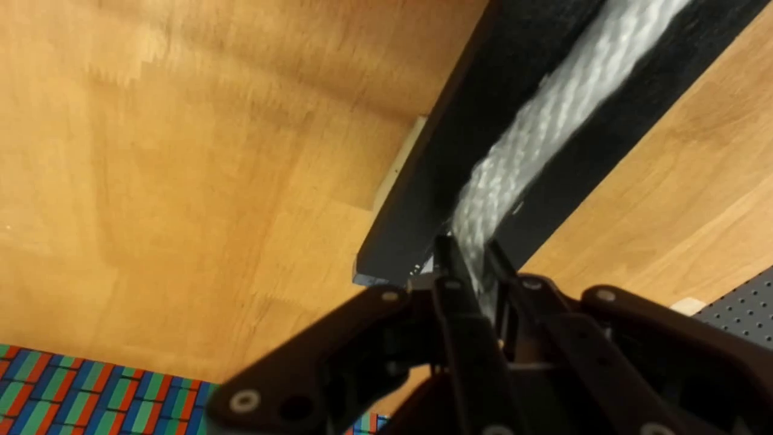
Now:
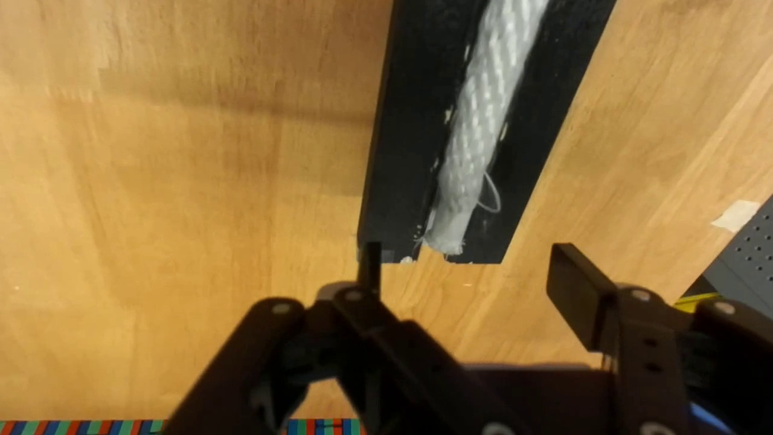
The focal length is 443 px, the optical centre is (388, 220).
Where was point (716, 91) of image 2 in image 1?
[696, 208]
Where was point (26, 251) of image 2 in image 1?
[27, 199]
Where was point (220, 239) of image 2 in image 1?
[217, 228]
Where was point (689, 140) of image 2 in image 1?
[661, 241]
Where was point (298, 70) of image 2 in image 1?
[331, 106]
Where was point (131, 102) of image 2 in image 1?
[165, 97]
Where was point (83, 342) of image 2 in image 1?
[61, 286]
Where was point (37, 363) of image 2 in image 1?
[11, 294]
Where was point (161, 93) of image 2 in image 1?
[196, 96]
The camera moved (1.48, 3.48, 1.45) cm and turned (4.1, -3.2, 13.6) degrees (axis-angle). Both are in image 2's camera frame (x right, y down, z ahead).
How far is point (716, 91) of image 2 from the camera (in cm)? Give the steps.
In image 1: (696, 208)
Lens distortion: small
Without the rotation = (696, 208) rotated by (-4.1, 3.2, -13.6) degrees = (724, 162)
Disparity in y = 162 - 91 = 71 px
Pixels from centre = 162 - 220 = -58 px
Depth = (focal length * move down - pixels from centre * move ahead) / disparity = (443 * 3.48 - (-58) * 1.45) / 71 = (1541.64 - (-84.1)) / 71 = 1625.74 / 71 = 22.9 cm
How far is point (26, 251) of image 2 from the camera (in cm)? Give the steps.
In image 1: (27, 199)
Lens distortion: small
Without the rotation = (27, 199) rotated by (-4.1, 3.2, -13.6) degrees = (73, 310)
Disparity in y = 310 - 251 = 59 px
Pixels from centre = 310 - 220 = 90 px
Depth = (focal length * move down - pixels from centre * move ahead) / disparity = (443 * 3.48 - 90 * 1.45) / 59 = (1541.64 - 130.5) / 59 = 1411.14 / 59 = 23.9 cm
